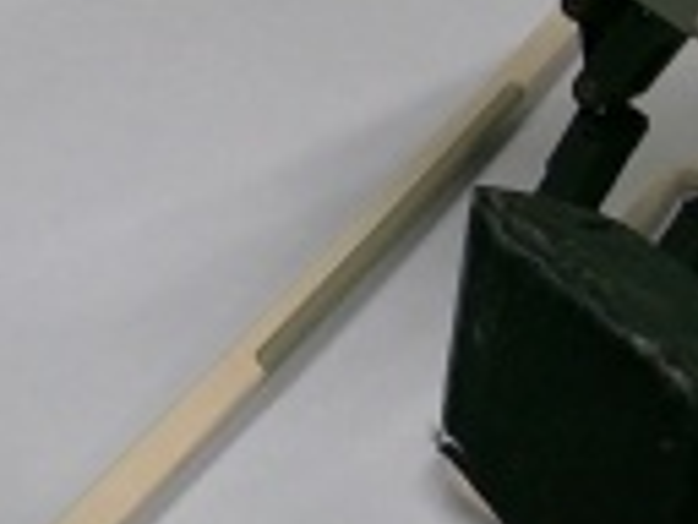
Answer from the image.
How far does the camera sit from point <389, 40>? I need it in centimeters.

around 42.4 cm

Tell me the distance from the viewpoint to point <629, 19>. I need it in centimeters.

around 31.7 cm

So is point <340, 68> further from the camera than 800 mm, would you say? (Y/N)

N

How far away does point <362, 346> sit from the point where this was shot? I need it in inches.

around 12.5 in

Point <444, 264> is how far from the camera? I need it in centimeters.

around 34.6 cm

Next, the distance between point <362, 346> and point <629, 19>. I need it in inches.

around 4.1 in

